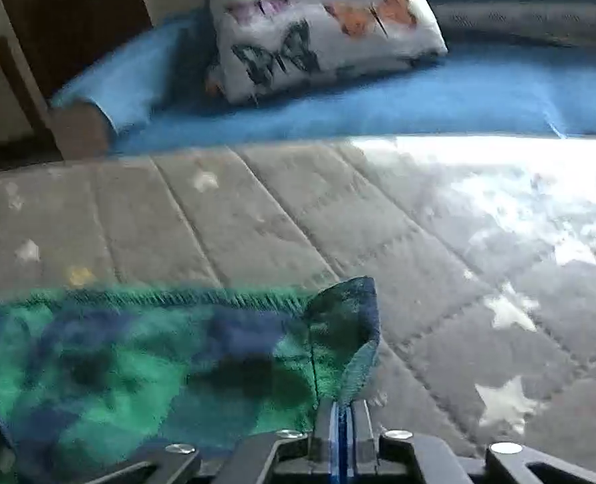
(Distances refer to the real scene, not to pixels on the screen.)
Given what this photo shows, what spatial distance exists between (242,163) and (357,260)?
0.438 ft

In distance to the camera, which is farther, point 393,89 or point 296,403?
point 393,89

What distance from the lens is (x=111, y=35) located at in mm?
2226

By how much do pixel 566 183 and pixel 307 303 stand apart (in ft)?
0.484

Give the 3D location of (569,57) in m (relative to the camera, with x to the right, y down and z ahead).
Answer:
(0.730, -0.531, 1.155)

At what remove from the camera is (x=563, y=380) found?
0.485 feet

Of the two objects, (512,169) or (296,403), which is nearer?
(296,403)

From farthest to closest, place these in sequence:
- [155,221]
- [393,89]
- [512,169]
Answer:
[393,89], [155,221], [512,169]

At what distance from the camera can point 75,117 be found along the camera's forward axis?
124.1cm

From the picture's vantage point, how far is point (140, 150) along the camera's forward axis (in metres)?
1.241

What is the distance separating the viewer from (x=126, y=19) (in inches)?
83.34

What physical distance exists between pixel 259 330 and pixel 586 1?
1.503 meters

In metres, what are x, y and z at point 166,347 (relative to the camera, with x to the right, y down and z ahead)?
(-0.058, 0.045, 0.208)

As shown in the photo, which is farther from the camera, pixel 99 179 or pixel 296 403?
pixel 99 179

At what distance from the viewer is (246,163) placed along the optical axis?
1.051 ft

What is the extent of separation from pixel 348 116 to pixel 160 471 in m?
1.085

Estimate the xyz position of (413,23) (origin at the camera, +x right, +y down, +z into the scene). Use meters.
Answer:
(0.298, -0.598, 1.222)

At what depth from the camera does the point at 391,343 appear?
181mm

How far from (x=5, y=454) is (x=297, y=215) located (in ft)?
0.616

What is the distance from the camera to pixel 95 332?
0.226m

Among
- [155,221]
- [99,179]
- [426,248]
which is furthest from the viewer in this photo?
[99,179]

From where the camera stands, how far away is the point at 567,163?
0.240 meters

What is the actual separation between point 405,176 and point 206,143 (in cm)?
96.3
